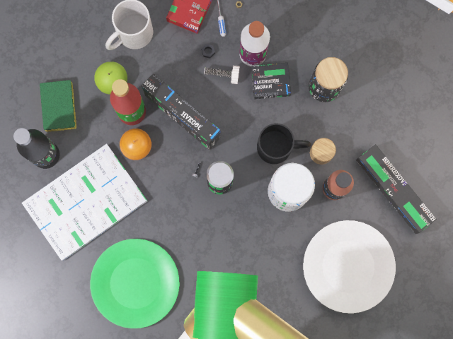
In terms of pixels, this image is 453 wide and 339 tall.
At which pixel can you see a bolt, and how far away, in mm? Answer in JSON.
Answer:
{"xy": [225, 73], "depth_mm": 1894}

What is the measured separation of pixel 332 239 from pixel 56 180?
23.04 inches

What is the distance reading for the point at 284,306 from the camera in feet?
6.085

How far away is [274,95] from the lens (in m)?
1.894

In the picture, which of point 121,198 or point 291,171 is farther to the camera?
point 121,198

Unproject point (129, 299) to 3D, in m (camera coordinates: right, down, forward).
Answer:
(-0.199, 0.267, 1.850)

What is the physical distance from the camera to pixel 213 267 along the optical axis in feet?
6.117

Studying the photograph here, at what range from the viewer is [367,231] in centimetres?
186.2

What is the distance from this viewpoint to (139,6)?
1.859 metres

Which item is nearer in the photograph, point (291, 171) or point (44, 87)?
point (291, 171)

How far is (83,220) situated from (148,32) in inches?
16.27

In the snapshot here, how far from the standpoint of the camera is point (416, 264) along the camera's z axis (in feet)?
6.131

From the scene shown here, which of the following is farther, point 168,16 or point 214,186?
point 168,16

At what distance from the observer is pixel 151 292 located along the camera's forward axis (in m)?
1.853

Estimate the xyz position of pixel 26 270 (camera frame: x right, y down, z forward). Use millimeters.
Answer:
(-413, 209, 1860)

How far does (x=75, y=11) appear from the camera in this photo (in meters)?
1.935

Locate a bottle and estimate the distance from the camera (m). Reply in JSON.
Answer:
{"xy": [127, 102], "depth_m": 1.737}

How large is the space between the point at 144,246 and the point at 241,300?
16.48 inches

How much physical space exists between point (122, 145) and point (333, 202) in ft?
1.486
